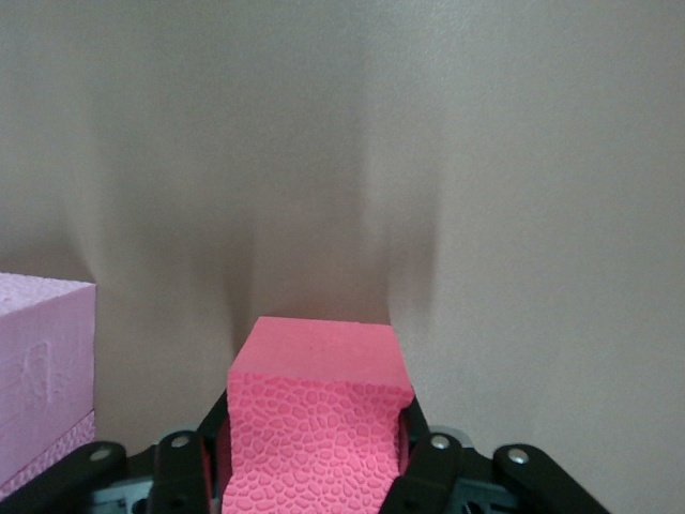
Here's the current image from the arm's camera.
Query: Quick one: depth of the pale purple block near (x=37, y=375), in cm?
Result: Its depth is about 15.6 centimetres.
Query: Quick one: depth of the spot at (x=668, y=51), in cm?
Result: Its depth is about 16.8 centimetres.
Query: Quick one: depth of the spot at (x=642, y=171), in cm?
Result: Its depth is about 17.6 centimetres.
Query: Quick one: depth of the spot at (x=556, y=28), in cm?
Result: Its depth is about 16.7 centimetres.
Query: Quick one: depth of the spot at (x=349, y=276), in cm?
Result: Its depth is about 18.3 centimetres.
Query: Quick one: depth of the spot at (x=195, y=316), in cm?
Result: Its depth is about 18.7 centimetres.
